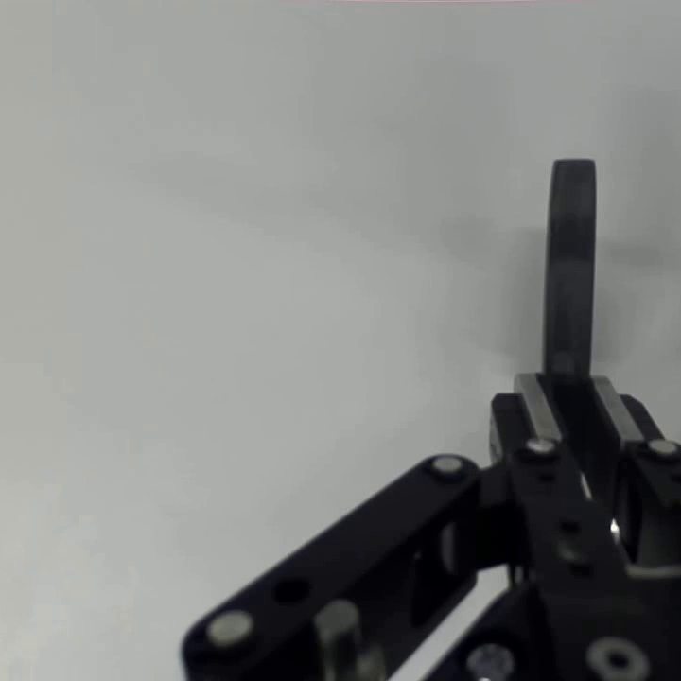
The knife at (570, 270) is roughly 1.2 cm across.
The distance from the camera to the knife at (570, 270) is 16.0 cm.
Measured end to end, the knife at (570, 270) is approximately 5.3 cm.
